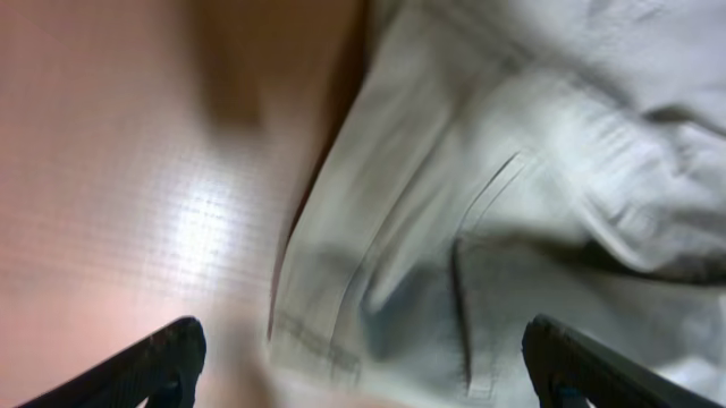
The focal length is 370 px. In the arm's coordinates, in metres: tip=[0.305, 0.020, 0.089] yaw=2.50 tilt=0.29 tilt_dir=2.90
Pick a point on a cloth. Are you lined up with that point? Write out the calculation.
Cloth: pixel (530, 146)
Where the gripper would land: (312, 205)
Error right in the picture ≈ 0.115 m
Error up in the picture ≈ 0.027 m
Picture right, in the arm's axes = (cos(yaw), sin(yaw)) = (cos(2.50), sin(2.50)) = (-0.801, 0.598)
Picture up, in the arm's axes = (-sin(yaw), cos(yaw)) = (-0.598, -0.801)
Move = error right × picture right + error up × picture up = 0.115 × (-0.801, 0.598) + 0.027 × (-0.598, -0.801) = (-0.108, 0.047) m
Target = tip + move = (0.305, 0.020) + (-0.108, 0.047) = (0.197, 0.067) m
Length of the move = √((-0.108)² + 0.047²) = 0.118 m
Lined up (within 0.02 m)? 0.118 ≥ 0.02, so no
